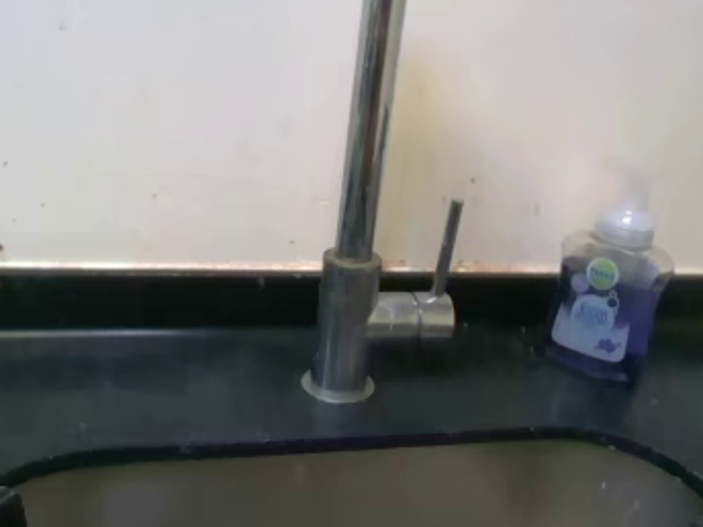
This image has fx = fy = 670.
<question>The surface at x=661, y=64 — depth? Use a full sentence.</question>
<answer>From the lens, the surface at x=661, y=64 is about 0.541 meters away.</answer>
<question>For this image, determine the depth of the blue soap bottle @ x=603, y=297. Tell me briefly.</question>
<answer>The depth of the blue soap bottle @ x=603, y=297 is 0.494 meters.</answer>
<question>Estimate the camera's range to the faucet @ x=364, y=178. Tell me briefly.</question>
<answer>The depth at the faucet @ x=364, y=178 is 0.392 meters.</answer>
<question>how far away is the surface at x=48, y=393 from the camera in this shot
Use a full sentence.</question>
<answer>The distance between the lens and the surface at x=48, y=393 is 0.405 meters.</answer>
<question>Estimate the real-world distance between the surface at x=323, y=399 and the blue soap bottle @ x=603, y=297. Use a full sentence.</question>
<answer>Between the surface at x=323, y=399 and the blue soap bottle @ x=603, y=297, the distance is 0.224 meters.</answer>
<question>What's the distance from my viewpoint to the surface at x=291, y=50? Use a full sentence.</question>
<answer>The surface at x=291, y=50 has a depth from the camera of 0.457 meters.</answer>
